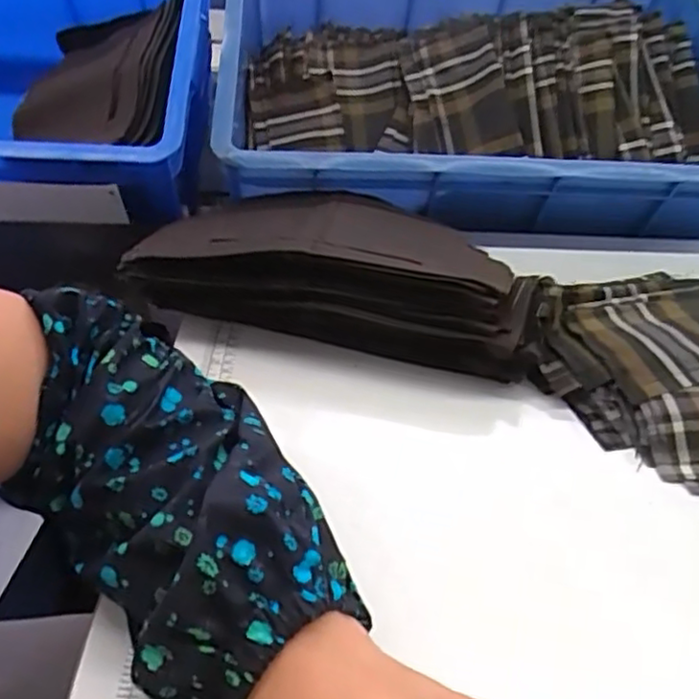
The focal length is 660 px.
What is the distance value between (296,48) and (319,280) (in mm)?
367

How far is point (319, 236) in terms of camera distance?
1.941 feet

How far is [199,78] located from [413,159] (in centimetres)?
24.3

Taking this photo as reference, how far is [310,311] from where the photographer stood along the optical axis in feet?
1.496

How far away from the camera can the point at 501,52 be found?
2.217 feet

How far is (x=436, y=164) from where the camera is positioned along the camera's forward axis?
1.970 ft

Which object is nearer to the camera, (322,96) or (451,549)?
(451,549)

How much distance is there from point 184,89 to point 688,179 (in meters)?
0.474

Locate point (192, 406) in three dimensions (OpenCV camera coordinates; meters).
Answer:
(-0.078, 0.028, 0.324)

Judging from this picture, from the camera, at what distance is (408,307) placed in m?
0.453

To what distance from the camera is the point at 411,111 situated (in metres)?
0.662

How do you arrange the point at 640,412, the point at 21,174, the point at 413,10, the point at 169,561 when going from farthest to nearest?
1. the point at 413,10
2. the point at 21,174
3. the point at 640,412
4. the point at 169,561

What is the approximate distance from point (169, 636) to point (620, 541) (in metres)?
0.307

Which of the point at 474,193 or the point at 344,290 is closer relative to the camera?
the point at 344,290

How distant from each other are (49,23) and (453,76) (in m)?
0.482

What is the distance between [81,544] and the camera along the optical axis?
0.330m

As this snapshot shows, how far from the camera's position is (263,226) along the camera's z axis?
58.5 centimetres

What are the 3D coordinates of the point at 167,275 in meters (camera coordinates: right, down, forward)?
(-0.130, -0.053, 0.469)

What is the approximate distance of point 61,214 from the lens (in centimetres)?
61.6

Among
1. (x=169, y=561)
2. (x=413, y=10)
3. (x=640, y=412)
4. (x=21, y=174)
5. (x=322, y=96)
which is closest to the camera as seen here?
(x=169, y=561)

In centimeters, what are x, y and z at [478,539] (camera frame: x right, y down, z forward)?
(9.1, 13.4, 46.7)

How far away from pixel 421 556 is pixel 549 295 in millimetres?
210

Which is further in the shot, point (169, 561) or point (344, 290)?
point (344, 290)
